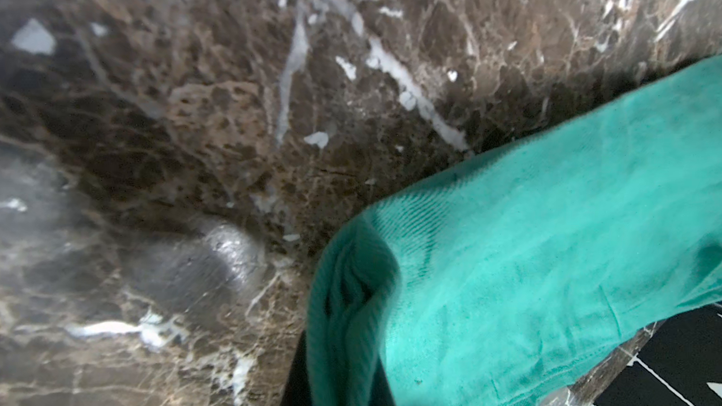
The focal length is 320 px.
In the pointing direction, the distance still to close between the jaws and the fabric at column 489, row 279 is 6.1 centimeters.
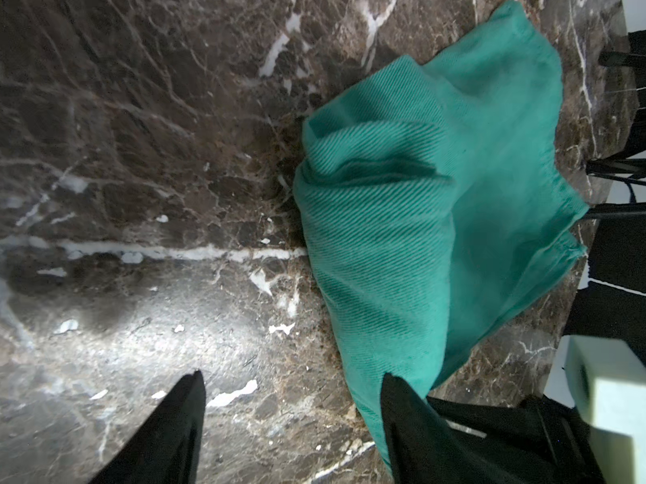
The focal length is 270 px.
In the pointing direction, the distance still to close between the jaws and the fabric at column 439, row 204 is 5.1 centimeters.
